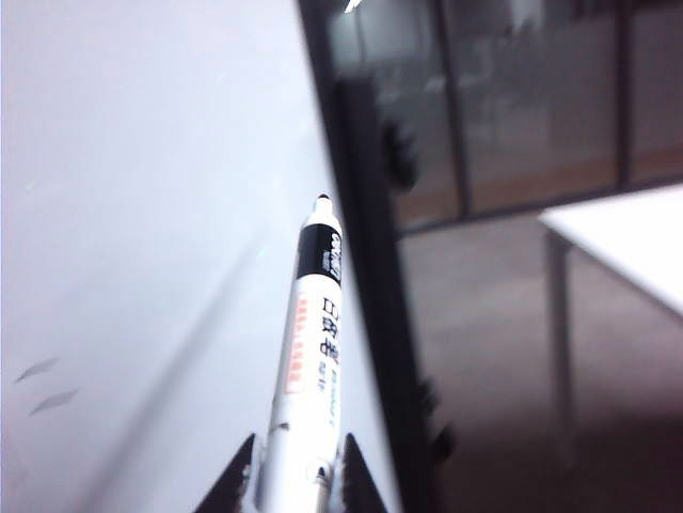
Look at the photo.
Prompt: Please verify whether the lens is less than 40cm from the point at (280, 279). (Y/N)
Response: Y

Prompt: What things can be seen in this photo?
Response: Marker pen, whiteboard, table, glass partition, gripper fingers

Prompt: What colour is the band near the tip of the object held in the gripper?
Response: The band is black.

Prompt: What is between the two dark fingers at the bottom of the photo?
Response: A marker pen

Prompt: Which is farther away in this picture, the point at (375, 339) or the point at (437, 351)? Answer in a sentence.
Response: The point at (437, 351) is deeper.

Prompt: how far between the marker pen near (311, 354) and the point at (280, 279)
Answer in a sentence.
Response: I get 22.8cm.

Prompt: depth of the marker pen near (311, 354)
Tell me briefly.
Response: Maybe 11.2cm.

